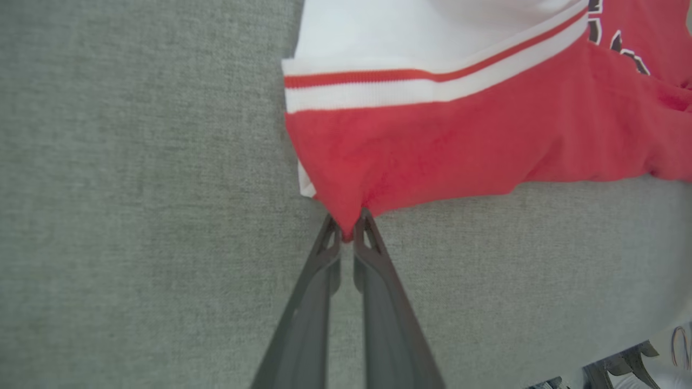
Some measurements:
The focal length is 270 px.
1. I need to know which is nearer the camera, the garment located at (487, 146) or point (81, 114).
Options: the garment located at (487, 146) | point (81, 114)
point (81, 114)
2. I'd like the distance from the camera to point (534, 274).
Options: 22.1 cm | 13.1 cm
13.1 cm
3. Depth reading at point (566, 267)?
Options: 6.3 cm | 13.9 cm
13.9 cm
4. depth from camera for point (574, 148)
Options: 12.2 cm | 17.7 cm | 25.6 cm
12.2 cm
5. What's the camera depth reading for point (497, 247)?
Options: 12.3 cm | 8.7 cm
12.3 cm
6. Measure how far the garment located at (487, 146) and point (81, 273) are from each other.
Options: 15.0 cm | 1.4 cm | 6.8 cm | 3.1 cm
15.0 cm
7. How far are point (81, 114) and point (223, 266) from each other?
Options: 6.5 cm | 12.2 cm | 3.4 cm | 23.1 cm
6.5 cm
